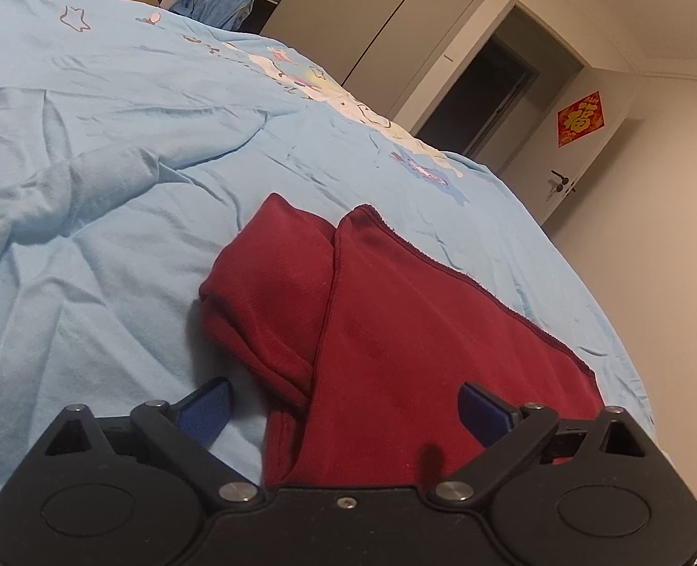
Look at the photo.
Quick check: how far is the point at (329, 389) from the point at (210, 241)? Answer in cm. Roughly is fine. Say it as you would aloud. Eleven centimetres.
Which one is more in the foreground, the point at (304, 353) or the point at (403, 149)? The point at (304, 353).
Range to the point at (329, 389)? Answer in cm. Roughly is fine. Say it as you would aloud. Fifteen centimetres.
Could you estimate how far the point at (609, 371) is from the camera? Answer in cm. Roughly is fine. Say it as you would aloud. Fifty-one centimetres.
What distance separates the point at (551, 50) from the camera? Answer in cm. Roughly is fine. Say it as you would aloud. Two hundred fifty-seven centimetres.
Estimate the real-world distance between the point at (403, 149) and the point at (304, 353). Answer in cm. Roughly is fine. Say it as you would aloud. Ninety-three centimetres.
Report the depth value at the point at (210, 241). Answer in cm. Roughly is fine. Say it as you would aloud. Nineteen centimetres.
